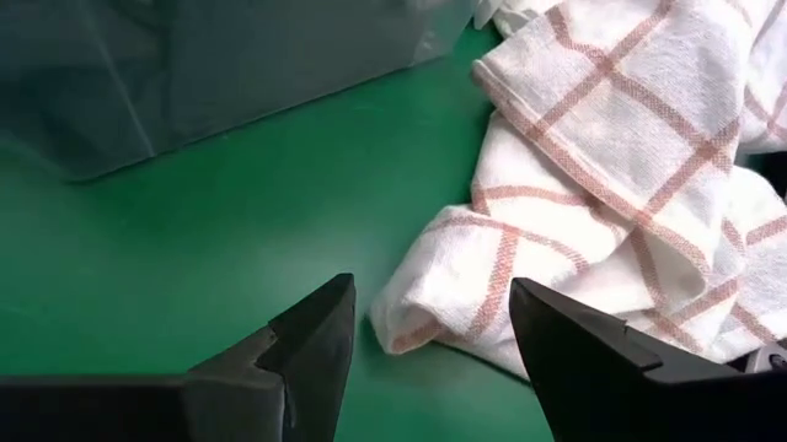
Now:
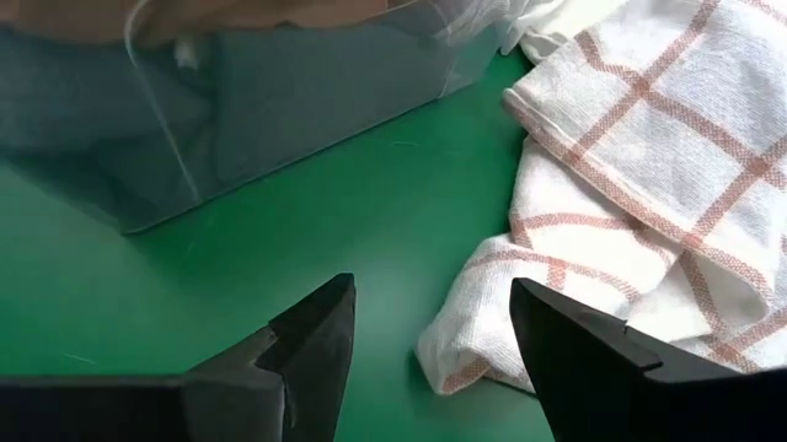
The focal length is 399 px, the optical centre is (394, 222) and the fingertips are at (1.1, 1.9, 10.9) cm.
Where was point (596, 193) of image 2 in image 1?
[556, 169]
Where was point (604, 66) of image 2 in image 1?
[572, 44]
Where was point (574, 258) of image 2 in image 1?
[528, 226]
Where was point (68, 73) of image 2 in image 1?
out of view
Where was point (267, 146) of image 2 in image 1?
[225, 98]
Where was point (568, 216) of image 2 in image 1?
[528, 189]
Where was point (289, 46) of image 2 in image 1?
out of view
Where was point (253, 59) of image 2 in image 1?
out of view
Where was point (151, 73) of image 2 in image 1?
[97, 2]
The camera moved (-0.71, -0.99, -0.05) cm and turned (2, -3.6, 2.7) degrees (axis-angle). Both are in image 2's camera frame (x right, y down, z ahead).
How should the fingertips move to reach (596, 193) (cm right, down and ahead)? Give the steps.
In image 1: (556, 169)
Lens distortion: small
Without the rotation = (556, 169) rotated by (-2, 3.6, -2.7) degrees = (583, 173)
Shift in y = 173 - 193 = -20 px
Pixels from centre = 173 - 222 = -49 px
Depth = (focal length * move down - pixels from centre * move ahead) / shift = (399 * (-0.99) - (-49) * (-0.05)) / (-20) = (-395.01 - 2.45) / (-20) = -397.46 / (-20) = 19.9 cm
Right of the camera = (x - centre x) * depth / focal length = (596 - 394) * 19.9 / 399 = 10.1 cm
Down from the camera = (y - centre y) * depth / focal length = (193 - 222) * 19.9 / 399 = -1.4 cm
Offset = (right, down, depth) - fingertips = (10.1, -1.4, 19.9) - (1.1, 1.9, 10.9) = (9.0, -3.3, 9.0) cm
If I closed now, would that point be between the fingertips? no
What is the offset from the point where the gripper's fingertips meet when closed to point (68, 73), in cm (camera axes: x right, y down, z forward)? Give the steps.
In image 1: out of view, so can't triangulate
Depth by eye ~ 9.4 cm
Right of the camera ~ -7.9 cm
Down from the camera ~ -3.6 cm
Offset = (right, down, depth) - fingertips = (-7.9, -3.6, 9.4) - (1.1, 1.9, 10.9) = (-9.0, -5.5, -1.5) cm
If I closed now, would that point be between the fingertips? no
